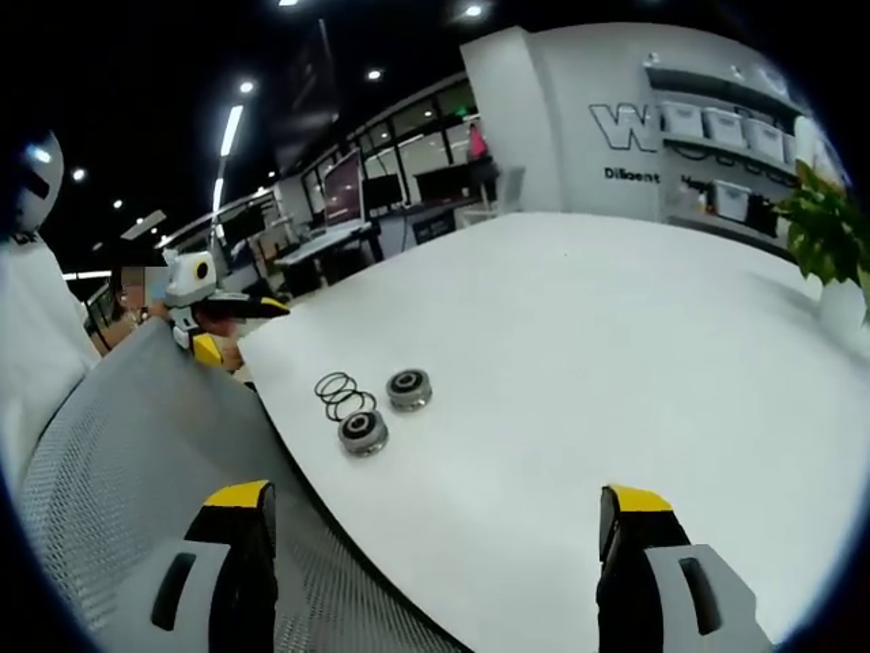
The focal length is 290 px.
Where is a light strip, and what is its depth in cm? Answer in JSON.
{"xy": [219, 182], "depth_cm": 300.9}
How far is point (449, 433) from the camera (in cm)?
22.3
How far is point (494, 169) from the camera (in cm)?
215.7
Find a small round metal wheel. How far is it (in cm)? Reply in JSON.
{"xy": [409, 388], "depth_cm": 24.9}
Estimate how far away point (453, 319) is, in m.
0.38
